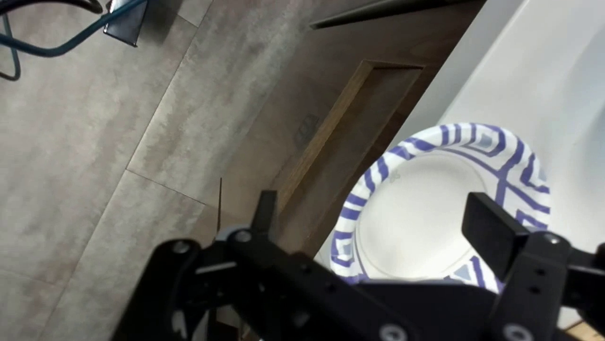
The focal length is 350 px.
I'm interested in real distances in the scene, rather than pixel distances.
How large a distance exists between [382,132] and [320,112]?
192 mm

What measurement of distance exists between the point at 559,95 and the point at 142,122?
1.008 meters

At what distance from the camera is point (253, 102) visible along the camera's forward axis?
3.436ft

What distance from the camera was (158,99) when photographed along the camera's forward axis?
99.4 cm

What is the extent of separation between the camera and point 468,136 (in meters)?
0.196

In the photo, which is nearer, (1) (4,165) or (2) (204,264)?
(2) (204,264)

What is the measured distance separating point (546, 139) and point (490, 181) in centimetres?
5.4

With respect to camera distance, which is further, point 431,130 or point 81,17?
point 81,17

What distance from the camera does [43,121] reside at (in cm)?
94.9

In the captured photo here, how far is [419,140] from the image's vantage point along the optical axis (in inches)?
7.56

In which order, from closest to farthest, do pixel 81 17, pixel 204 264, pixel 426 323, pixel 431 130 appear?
pixel 426 323 → pixel 204 264 → pixel 431 130 → pixel 81 17

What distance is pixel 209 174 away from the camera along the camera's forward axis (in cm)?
110.2

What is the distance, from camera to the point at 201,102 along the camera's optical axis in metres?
1.020

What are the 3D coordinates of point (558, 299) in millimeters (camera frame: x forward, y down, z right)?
(81, 30, 59)

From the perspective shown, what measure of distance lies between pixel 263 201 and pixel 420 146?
0.327 feet

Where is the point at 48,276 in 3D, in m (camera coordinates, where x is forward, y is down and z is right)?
(1.111, 0.333, -0.819)

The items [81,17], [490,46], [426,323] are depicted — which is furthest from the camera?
[81,17]

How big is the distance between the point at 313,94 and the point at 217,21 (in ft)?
1.741

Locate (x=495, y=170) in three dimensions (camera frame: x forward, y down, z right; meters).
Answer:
(0.233, -0.001, 0.128)

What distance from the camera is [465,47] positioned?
243 mm

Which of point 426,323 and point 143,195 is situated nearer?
point 426,323

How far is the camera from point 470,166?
0.245 meters

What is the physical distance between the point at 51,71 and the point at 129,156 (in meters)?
0.287
